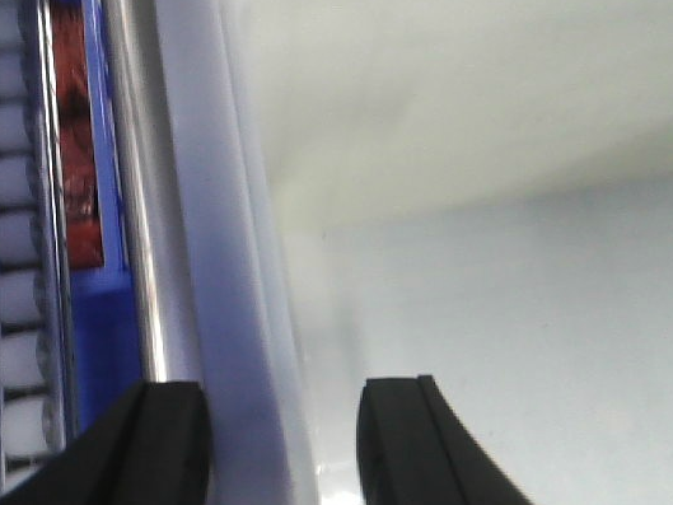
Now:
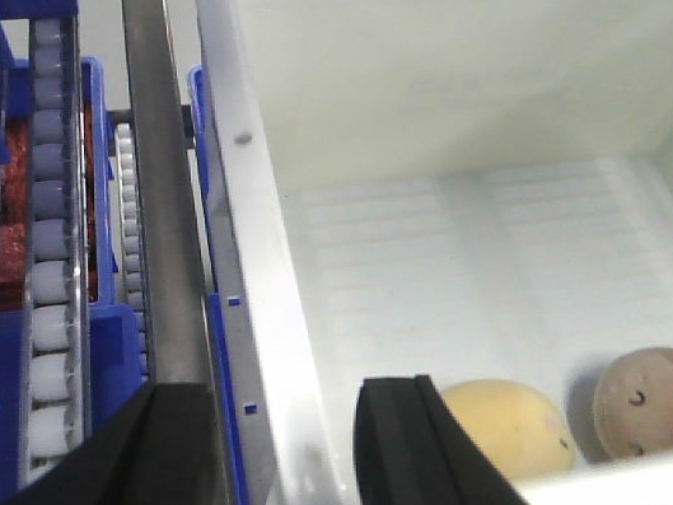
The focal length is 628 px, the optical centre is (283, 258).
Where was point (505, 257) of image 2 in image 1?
[616, 320]
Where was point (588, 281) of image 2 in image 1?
out of view
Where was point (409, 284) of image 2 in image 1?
[485, 363]
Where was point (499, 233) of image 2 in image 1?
[610, 284]
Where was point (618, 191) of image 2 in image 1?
out of view
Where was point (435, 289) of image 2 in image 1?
[520, 370]
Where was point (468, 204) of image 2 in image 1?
[571, 240]
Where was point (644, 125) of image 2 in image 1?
out of view
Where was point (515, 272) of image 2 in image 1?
[629, 343]
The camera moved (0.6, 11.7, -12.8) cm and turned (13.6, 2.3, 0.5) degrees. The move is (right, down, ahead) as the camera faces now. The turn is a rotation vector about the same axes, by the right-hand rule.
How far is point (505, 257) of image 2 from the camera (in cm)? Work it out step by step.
In image 1: (616, 320)
Lens distortion: small
Corrected for the turn = (616, 320) rotated by (-13.6, -2.3, -0.5) degrees = (602, 471)
Shift in y = 471 − 257 = 214 px
Pixels from centre = 471 − 258 = 213 px
Depth = (focal length × move down − pixels from centre × move ahead) ÷ shift = (628 × 11.7 − 213 × (-12.8)) ÷ 214 = (7347.6 − (-2726.4)) ÷ 214 = 10074 ÷ 214 = 47.1 cm
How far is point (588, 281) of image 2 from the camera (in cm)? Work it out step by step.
In image 1: out of view, so can't triangulate
Depth by eye ≈ 46.6 cm
